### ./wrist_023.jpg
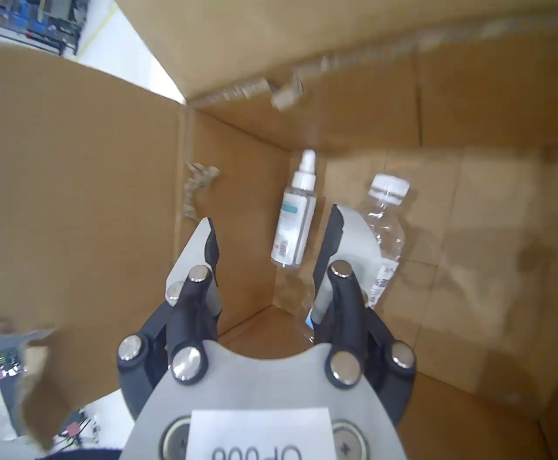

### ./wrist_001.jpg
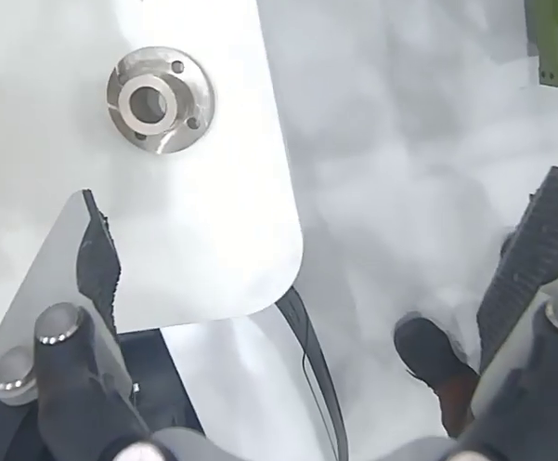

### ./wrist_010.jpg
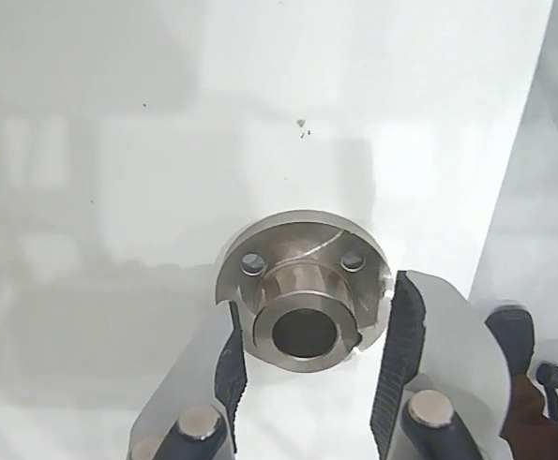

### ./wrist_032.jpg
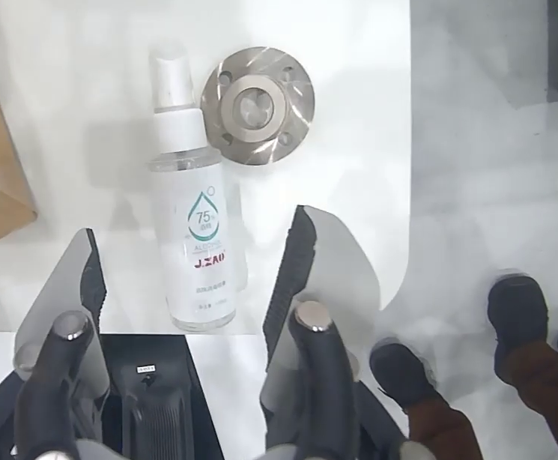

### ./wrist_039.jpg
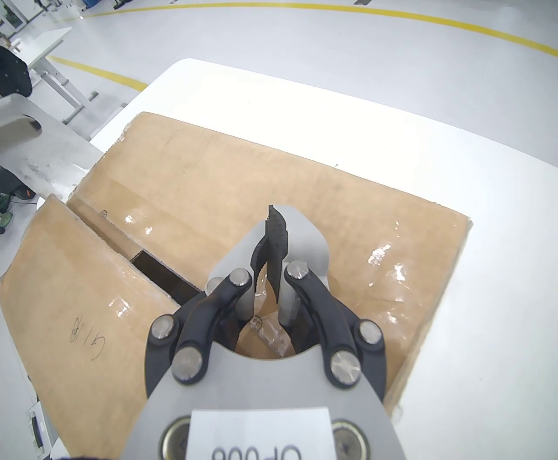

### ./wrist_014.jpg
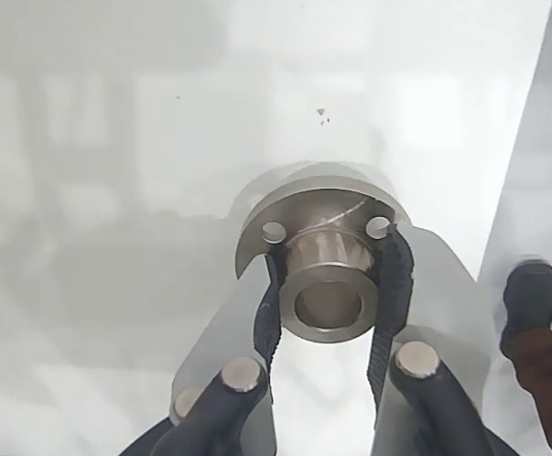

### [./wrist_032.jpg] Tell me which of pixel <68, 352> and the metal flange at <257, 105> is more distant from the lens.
The metal flange at <257, 105>.

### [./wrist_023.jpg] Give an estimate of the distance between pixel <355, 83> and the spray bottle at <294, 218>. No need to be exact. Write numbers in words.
Sixteen centimetres.

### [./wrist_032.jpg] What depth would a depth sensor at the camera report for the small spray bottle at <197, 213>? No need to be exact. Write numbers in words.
Sixteen centimetres.

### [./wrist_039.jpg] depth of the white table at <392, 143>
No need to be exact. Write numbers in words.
Thirty-one centimetres.

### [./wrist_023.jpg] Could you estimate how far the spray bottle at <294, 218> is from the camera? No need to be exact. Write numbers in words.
Twenty-five centimetres.

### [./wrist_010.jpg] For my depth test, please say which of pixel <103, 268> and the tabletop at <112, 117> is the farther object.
Pixel <103, 268>.

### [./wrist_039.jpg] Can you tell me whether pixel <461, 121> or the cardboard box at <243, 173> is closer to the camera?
The cardboard box at <243, 173>.

